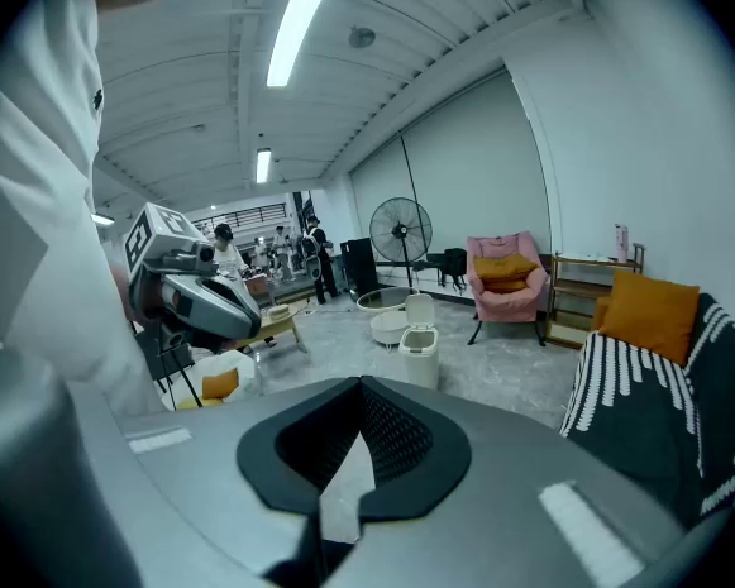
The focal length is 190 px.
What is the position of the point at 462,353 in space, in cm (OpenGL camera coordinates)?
(79.2, -50.1, -148.0)

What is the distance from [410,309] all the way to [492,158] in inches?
76.22

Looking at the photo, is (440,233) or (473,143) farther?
(440,233)

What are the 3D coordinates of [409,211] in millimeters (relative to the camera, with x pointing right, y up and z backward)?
(495, 962, -2100)

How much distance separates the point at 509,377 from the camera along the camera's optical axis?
1.093 metres

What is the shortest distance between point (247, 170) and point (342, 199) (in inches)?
84.63

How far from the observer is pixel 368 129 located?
2542mm

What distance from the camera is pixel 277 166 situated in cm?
321.2

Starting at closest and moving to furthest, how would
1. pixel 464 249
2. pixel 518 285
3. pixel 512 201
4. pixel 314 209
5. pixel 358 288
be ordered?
pixel 518 285
pixel 512 201
pixel 464 249
pixel 358 288
pixel 314 209

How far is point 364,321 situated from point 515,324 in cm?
174.4

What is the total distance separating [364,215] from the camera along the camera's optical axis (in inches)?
157.69

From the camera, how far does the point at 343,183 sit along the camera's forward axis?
3922mm

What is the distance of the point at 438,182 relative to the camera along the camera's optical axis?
2291mm

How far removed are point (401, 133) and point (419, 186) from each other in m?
0.951

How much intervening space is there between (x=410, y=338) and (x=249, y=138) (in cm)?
337.1

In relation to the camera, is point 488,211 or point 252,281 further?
point 252,281

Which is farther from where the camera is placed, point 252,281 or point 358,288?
point 252,281

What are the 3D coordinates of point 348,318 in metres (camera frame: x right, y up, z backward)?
(-0.274, -0.349, -2.737)

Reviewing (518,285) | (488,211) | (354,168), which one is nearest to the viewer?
(518,285)

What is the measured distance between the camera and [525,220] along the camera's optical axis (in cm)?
156.6

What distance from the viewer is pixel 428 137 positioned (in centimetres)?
211.2

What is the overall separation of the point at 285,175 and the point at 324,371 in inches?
169.55

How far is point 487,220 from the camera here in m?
1.926
